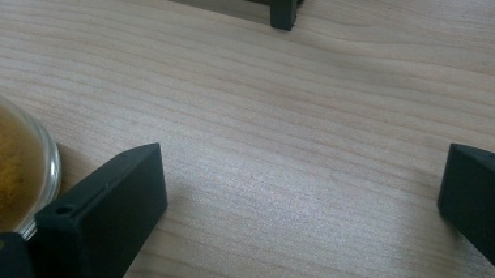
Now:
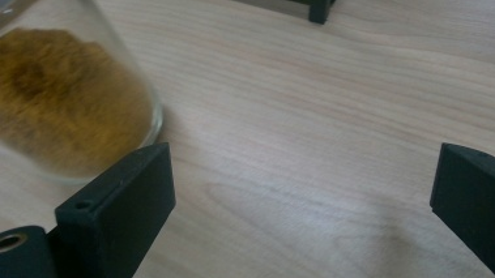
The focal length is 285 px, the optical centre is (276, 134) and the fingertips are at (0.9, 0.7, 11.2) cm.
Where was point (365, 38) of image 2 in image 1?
[343, 48]
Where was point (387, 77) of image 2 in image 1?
[375, 99]
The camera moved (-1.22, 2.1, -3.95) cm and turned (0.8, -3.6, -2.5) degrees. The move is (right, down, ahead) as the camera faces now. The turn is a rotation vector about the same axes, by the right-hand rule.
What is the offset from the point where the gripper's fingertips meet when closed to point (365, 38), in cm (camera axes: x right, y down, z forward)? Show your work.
Same point in image 1: (343, 48)
Lens distortion: small
With the camera's turn undone = (343, 48) rotated by (-0.8, 3.6, 2.5) degrees = (366, 54)
Parallax in y = 54 - 38 = 16 px
Pixels from centre = 54 - 134 = -80 px
Depth = (focal length * move down - pixels from centre * move ahead) / parallax = (285 * 2.1 - (-80) * (-3.95)) / 16 = (598.5 - 316) / 16 = 282.5 / 16 = 17.7 cm
Right of the camera = (x - centre x) * depth / focal length = (365 - 276) * 17.7 / 285 = 5.5 cm
Down from the camera = (y - centre y) * depth / focal length = (38 - 134) * 17.7 / 285 = -6.0 cm
Offset = (right, down, depth) - fingertips = (5.5, -6.0, 17.7) - (0.9, 0.7, 11.2) = (4.6, -6.7, 6.5) cm
Would closing now pinch that exact spot? no
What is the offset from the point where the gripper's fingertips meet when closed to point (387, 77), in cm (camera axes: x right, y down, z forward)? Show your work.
Same point in image 1: (375, 99)
Lens distortion: small
With the camera's turn undone = (375, 99) rotated by (-0.8, 3.6, 2.5) degrees = (397, 107)
Parallax in y = 107 - 77 = 30 px
Pixels from centre = 107 - 134 = -27 px
Depth = (focal length * move down - pixels from centre * move ahead) / parallax = (285 * 2.1 - (-27) * (-3.95)) / 30 = (598.5 - 106.65) / 30 = 491.85 / 30 = 16.4 cm
Right of the camera = (x - centre x) * depth / focal length = (387 - 276) * 16.4 / 285 = 6.4 cm
Down from the camera = (y - centre y) * depth / focal length = (77 - 134) * 16.4 / 285 = -3.3 cm
Offset = (right, down, depth) - fingertips = (6.4, -3.3, 16.4) - (0.9, 0.7, 11.2) = (5.5, -4.0, 5.2) cm
Would closing now pinch that exact spot? no
